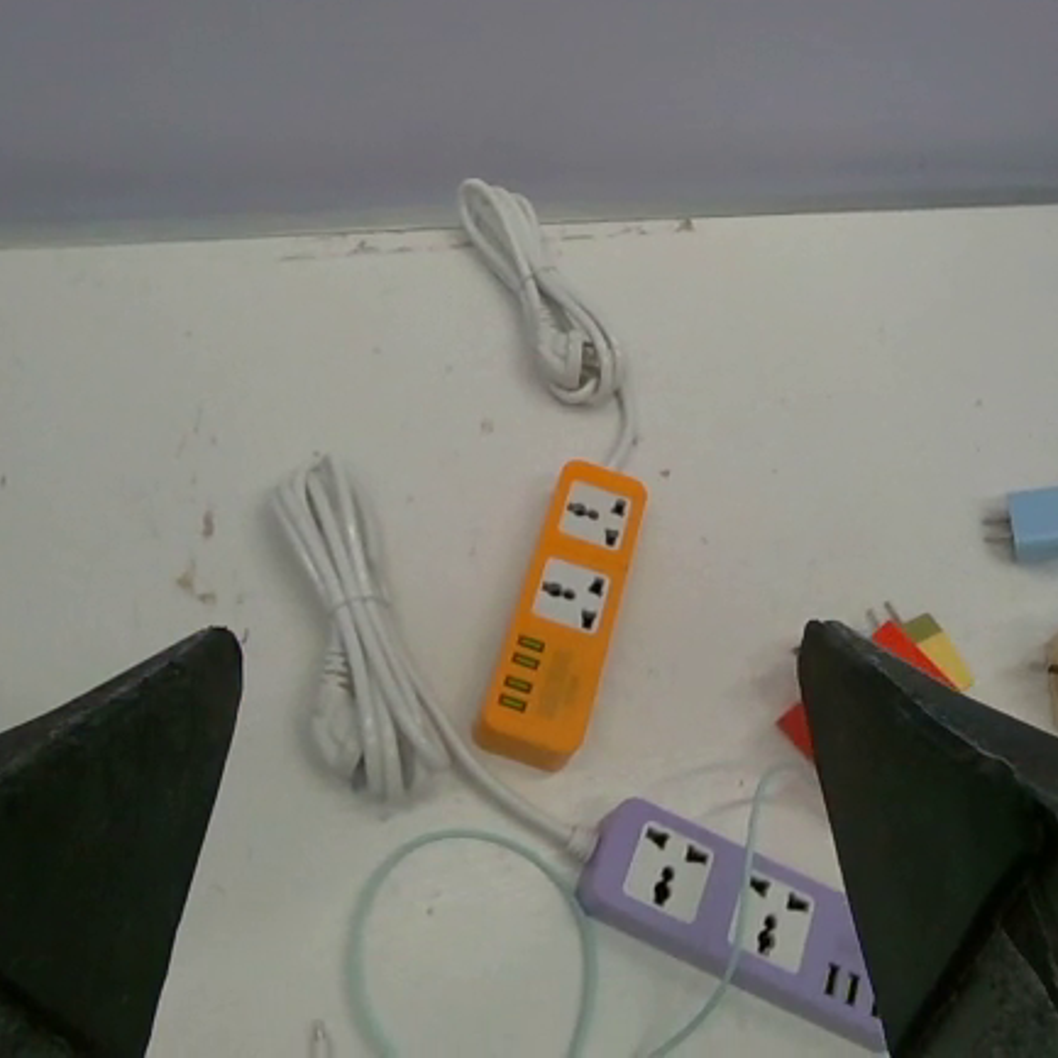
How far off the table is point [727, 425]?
about 0.0 inches
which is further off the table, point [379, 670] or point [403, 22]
point [403, 22]
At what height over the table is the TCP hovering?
about 12.4 inches
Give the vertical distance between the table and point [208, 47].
about 4.2 inches
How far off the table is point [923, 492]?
about 0.0 inches
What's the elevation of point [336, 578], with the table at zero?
about 1.3 inches
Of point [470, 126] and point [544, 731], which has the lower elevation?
point [544, 731]
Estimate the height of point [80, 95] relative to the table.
about 3.0 inches
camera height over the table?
about 17.8 inches
